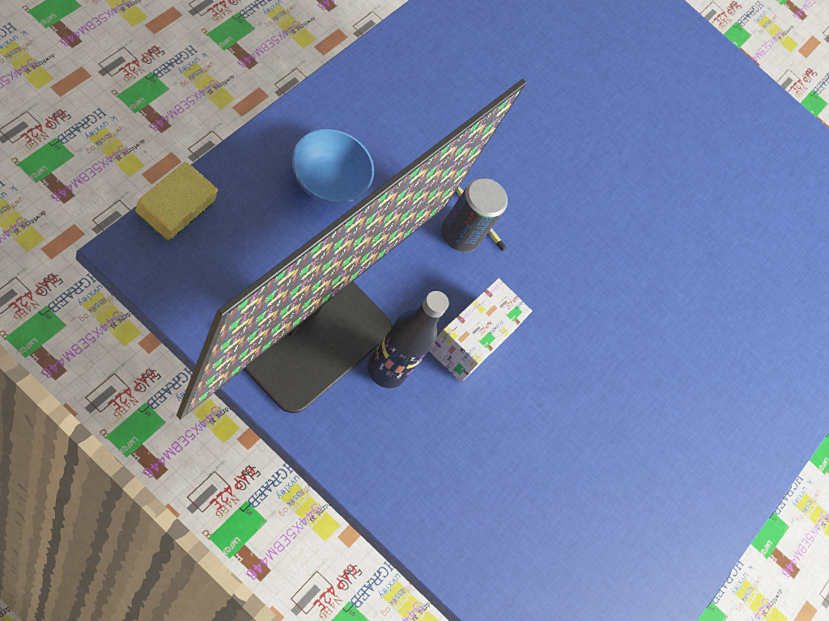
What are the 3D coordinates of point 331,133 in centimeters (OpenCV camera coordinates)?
(-12.6, -27.0, 189.7)

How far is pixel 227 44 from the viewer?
3.091 m

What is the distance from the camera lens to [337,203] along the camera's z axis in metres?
1.851

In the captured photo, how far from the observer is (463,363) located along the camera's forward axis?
70.41 inches

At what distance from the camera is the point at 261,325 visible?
148.7 cm

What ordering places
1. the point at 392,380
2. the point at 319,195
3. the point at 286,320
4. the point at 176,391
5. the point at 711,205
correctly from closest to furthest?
the point at 286,320, the point at 392,380, the point at 319,195, the point at 711,205, the point at 176,391

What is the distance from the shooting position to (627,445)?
6.122 feet

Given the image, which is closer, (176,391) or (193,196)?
(193,196)

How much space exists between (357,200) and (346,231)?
0.475 metres

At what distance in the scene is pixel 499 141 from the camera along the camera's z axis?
2.036 m

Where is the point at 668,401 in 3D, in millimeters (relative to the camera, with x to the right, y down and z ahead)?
(392, 141, 1922)

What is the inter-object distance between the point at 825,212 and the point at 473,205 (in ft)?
2.420

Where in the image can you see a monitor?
(325,274)

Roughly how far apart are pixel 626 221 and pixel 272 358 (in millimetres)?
662

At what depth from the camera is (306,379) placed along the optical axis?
1.743 metres

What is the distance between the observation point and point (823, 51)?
3.737 meters

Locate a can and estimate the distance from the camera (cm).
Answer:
(474, 214), 182.6 cm

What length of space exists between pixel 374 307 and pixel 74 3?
1.589 metres

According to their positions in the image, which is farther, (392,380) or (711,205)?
(711,205)
